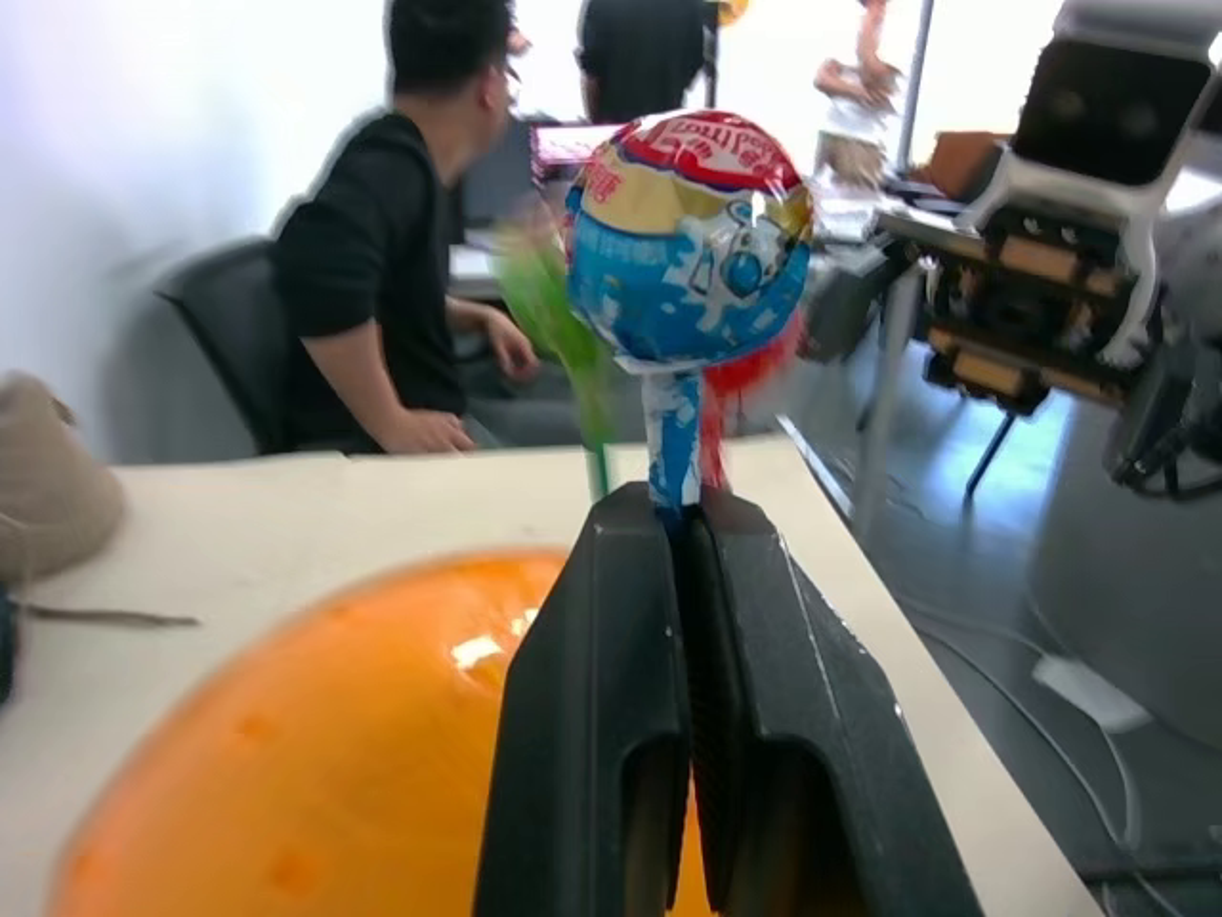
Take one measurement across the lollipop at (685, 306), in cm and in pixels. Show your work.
Real span ~ 2.7 cm
Edge pixels: (570, 247), (764, 346)
Span in pixels = sqrt((764 - 570)**2 + (346 - 247)**2) = 218 px
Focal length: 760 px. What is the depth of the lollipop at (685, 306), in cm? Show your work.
Depth = focal length * real span / span in pixels = 760 * 2.7 / 218 = 9.4 cm
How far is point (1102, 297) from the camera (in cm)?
20.4
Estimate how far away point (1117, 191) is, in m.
0.199
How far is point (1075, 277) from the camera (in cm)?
20.7
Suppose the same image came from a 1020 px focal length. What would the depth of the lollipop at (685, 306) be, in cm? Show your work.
Depth = focal length * real span / span in pixels = 1020 * 2.7 / 218 = 12.6 cm
